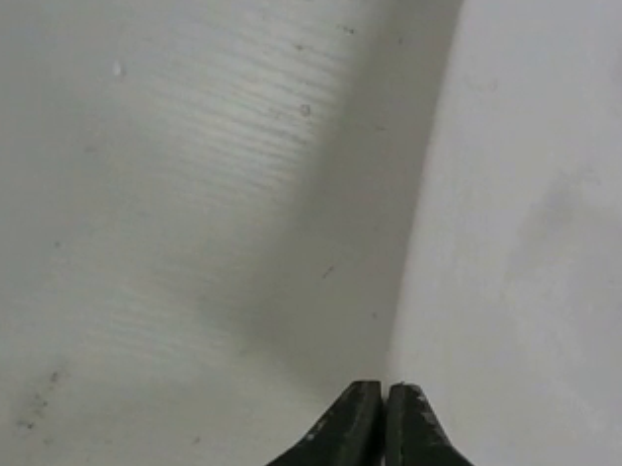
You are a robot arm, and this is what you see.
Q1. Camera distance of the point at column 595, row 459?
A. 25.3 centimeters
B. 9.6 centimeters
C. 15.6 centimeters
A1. A. 25.3 centimeters

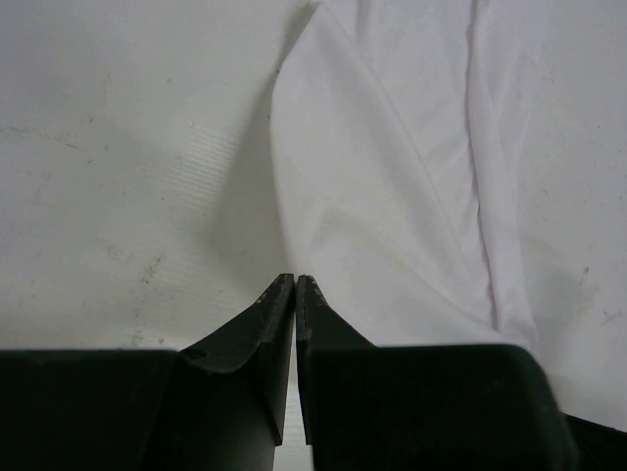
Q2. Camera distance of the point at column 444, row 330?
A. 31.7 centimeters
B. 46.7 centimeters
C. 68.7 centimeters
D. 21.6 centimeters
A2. A. 31.7 centimeters

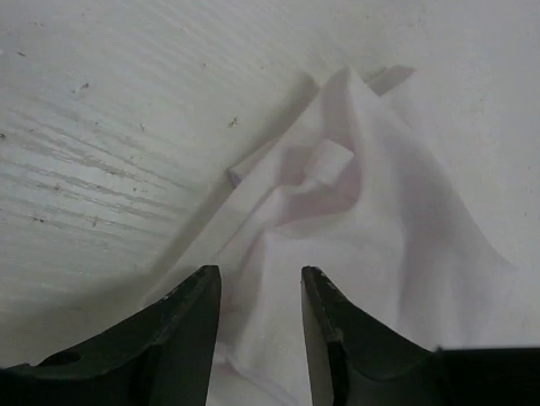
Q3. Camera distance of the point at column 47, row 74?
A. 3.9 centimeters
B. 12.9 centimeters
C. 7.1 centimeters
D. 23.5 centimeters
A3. B. 12.9 centimeters

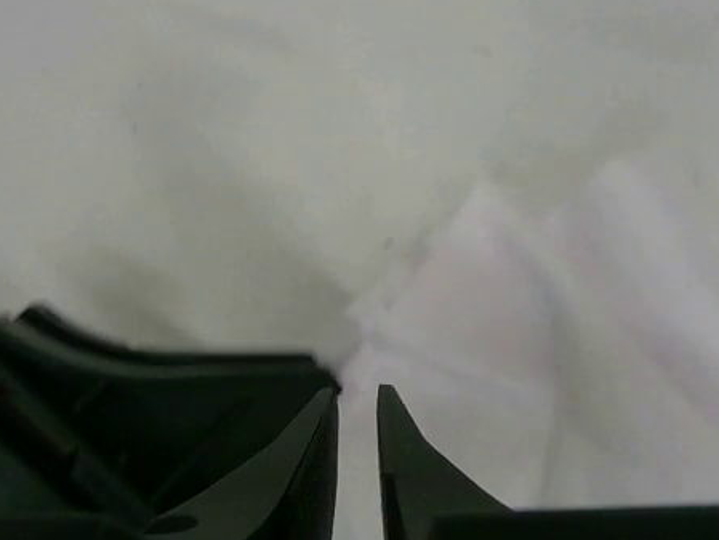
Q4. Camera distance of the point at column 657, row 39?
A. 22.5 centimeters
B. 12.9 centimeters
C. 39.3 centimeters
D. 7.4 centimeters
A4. A. 22.5 centimeters

